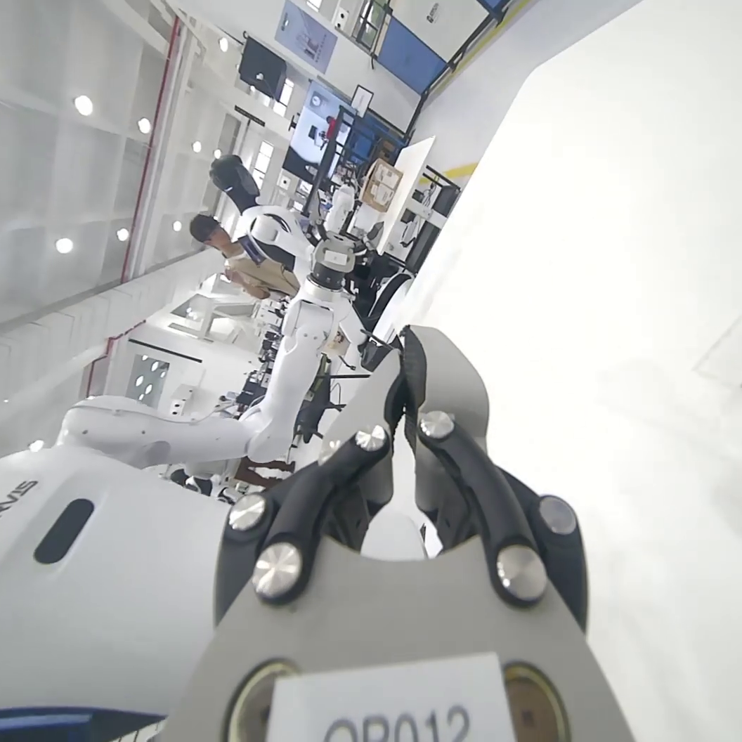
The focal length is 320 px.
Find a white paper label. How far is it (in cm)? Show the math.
Location: (453, 699)
Edges: (273, 697), (506, 697)
Apparent span = 506 - 273 = 233 px
Actual span: about 3.4 cm
Depth = focal length * actual span / apparent span = 320 * 3.4 / 233 = 4.7 cm
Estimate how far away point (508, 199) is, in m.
0.511
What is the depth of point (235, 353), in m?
5.577
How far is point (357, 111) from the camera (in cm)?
447.5
